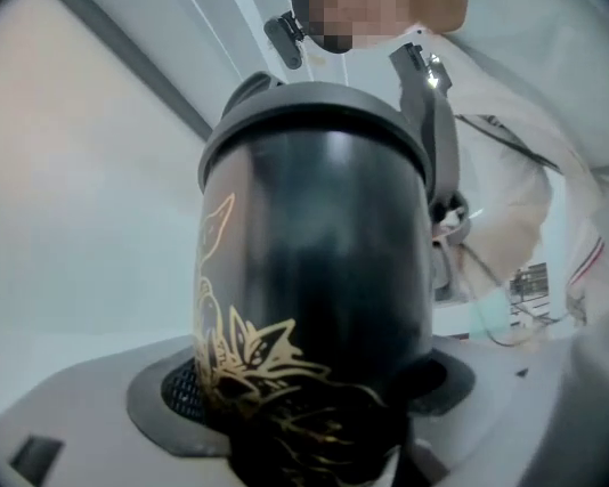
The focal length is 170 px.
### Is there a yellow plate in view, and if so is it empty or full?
There is no yellow plate in view, so it can't be called empty or full.

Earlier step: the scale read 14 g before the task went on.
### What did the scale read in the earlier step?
The scale read 14 g.

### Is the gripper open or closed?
The photo doesn't show clearly whether the gripper is open or closed.

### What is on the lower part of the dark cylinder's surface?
A gold line drawing

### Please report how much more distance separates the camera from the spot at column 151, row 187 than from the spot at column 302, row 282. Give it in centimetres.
~56 cm

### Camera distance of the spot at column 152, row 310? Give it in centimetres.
~59 cm

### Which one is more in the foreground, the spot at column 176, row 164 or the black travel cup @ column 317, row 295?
the black travel cup @ column 317, row 295

